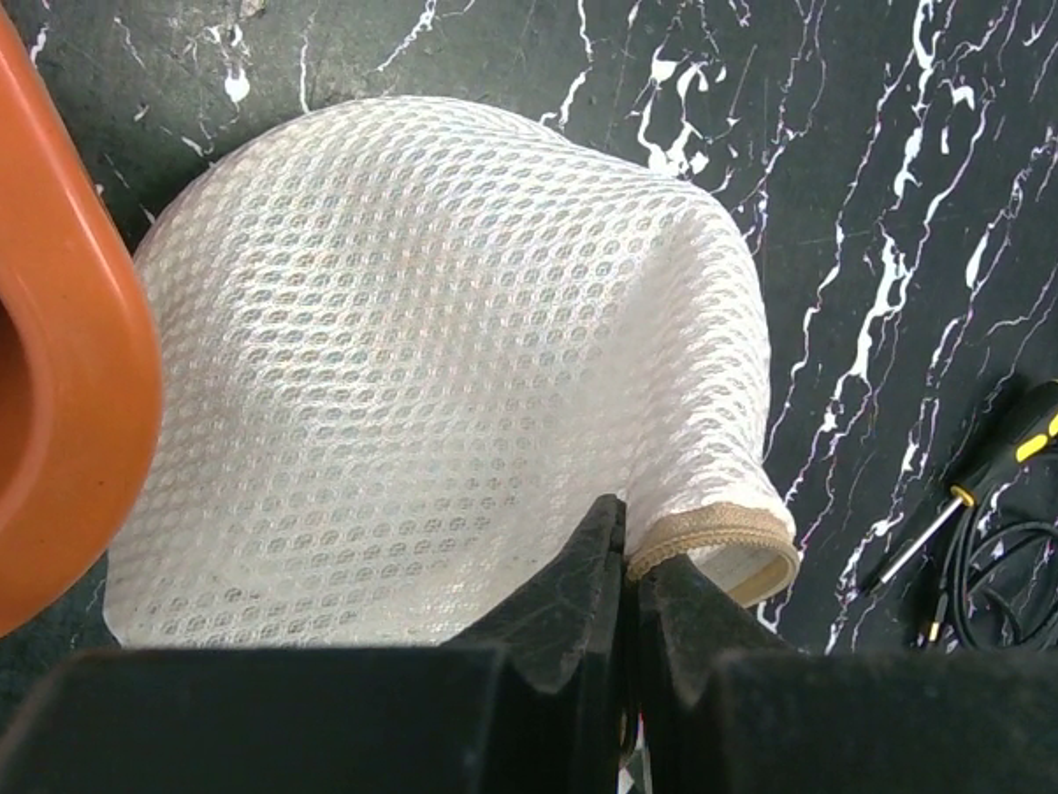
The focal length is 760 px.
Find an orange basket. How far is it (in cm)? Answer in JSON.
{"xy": [30, 264], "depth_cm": 10.4}
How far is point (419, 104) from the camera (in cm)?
20.2
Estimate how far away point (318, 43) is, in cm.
20.3
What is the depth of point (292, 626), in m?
0.183
